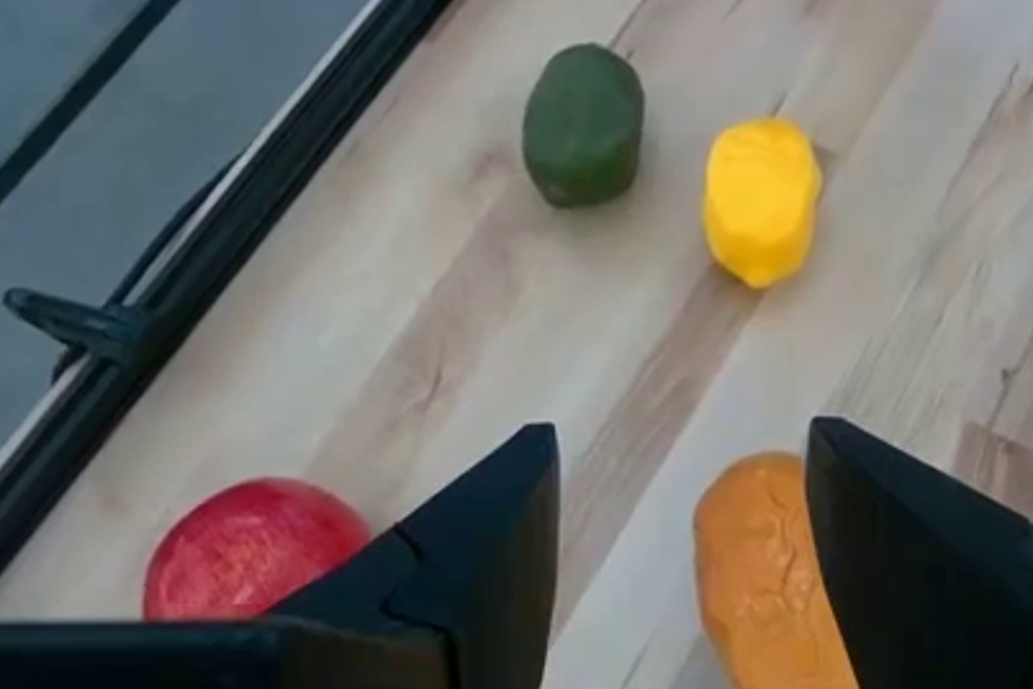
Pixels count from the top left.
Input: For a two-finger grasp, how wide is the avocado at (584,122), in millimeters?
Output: 50mm wide.
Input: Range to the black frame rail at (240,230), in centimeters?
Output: Somewhere near 39.9cm.
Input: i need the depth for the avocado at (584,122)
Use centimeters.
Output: I'd estimate 34.7cm.
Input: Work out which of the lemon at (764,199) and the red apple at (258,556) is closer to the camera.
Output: The red apple is nearer the lens.
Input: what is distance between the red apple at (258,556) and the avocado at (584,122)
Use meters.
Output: It comes to 0.205m.
